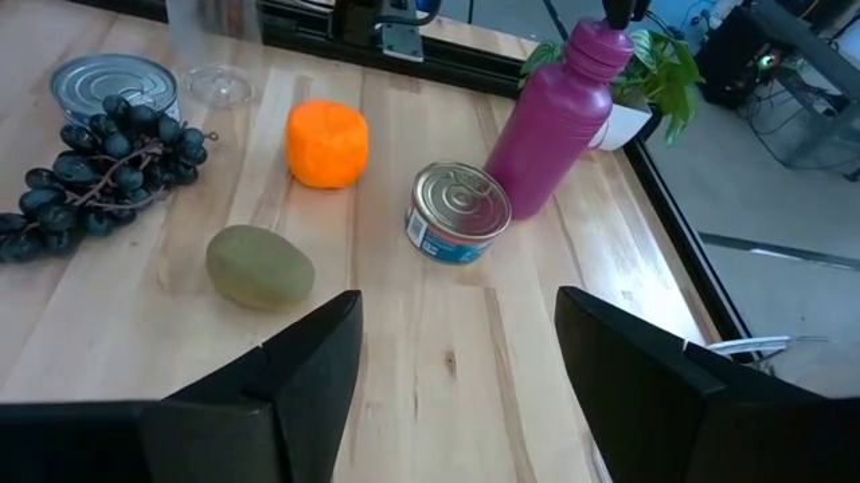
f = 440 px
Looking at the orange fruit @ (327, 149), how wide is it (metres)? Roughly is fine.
Side to side, the width of the orange fruit @ (327, 149) is about 0.07 metres.

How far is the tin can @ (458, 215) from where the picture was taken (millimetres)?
The distance from the camera to the tin can @ (458, 215) is 356 millimetres.

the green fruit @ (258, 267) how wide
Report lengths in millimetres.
For the green fruit @ (258, 267), the width is 68 millimetres.

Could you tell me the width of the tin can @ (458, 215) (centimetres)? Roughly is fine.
To grasp the tin can @ (458, 215), the gripper must open about 8 centimetres.

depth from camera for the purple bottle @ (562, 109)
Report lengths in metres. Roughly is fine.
The distance from the camera to the purple bottle @ (562, 109) is 0.34 metres.

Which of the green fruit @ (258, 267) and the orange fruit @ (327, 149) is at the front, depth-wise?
From the camera's viewpoint, the closer of the green fruit @ (258, 267) and the orange fruit @ (327, 149) is the green fruit.

